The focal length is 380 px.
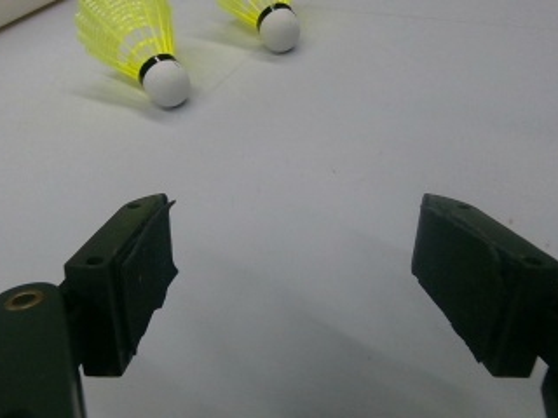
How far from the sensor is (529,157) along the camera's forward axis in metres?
0.170

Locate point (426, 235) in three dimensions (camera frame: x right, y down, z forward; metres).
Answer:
(0.037, 0.007, 0.096)

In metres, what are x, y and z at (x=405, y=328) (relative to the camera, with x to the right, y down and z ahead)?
(0.041, 0.038, 0.124)

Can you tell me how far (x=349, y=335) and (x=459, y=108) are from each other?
0.138 metres

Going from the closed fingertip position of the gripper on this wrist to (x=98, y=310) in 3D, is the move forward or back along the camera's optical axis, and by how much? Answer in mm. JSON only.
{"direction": "back", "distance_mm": 46}

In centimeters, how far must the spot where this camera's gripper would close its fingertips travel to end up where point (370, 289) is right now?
4.1

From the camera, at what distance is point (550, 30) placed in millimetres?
244

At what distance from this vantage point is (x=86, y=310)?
0.218 ft

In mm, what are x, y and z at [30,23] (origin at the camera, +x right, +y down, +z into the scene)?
(-236, -177, 347)

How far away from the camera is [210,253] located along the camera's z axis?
151mm

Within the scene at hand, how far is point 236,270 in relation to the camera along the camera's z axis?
0.144 metres

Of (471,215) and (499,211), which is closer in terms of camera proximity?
(471,215)

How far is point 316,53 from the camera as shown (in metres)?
0.253

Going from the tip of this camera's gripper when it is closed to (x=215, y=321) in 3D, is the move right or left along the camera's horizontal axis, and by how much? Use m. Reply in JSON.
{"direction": "left", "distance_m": 0.026}

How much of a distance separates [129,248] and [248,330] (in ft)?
0.217

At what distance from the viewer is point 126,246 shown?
73mm

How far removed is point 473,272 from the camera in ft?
0.259

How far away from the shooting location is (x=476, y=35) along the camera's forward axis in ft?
0.816

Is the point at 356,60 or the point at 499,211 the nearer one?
the point at 499,211

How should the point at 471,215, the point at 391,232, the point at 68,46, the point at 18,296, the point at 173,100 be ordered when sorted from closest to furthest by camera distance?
the point at 18,296 < the point at 471,215 < the point at 391,232 < the point at 173,100 < the point at 68,46

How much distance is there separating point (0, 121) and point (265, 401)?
243 mm

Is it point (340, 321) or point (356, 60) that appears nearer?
point (340, 321)

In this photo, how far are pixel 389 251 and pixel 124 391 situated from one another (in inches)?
4.05

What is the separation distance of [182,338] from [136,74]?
16.7 cm

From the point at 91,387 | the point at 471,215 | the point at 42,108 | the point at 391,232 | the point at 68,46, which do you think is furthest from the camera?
the point at 68,46

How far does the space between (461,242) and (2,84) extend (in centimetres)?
32.3

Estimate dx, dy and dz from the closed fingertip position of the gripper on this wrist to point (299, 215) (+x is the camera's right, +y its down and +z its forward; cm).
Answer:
(0.4, -0.4, 4.7)
